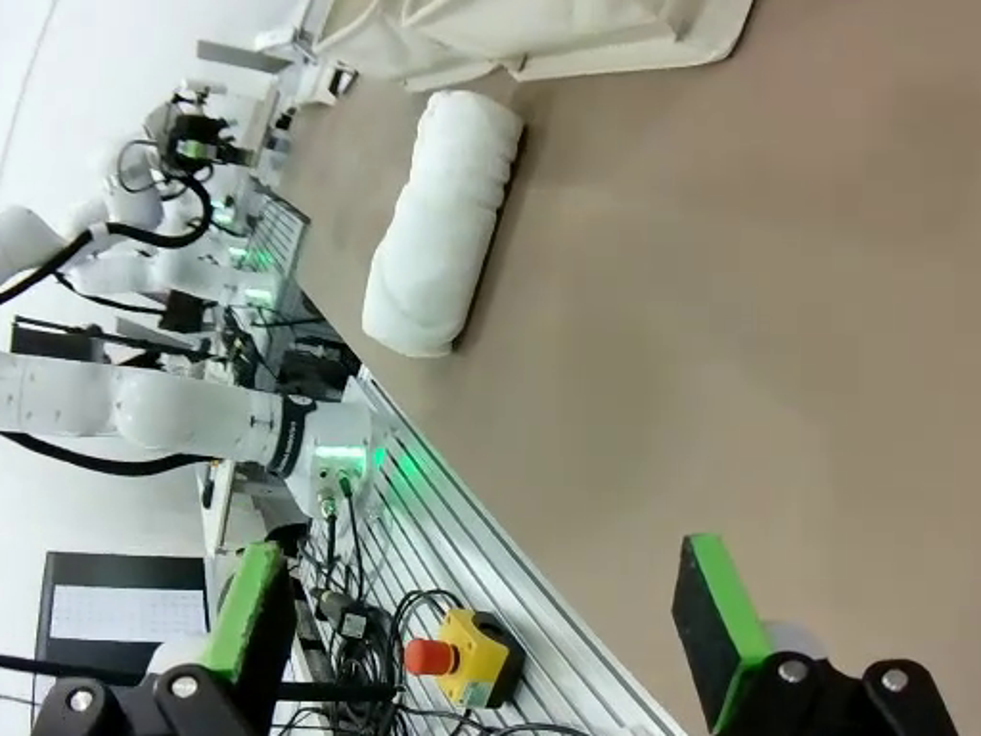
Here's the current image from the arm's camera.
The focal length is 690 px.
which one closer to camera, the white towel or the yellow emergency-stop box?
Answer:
the white towel
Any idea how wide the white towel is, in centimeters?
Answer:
~8.0 cm
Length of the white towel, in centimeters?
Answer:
~21.0 cm
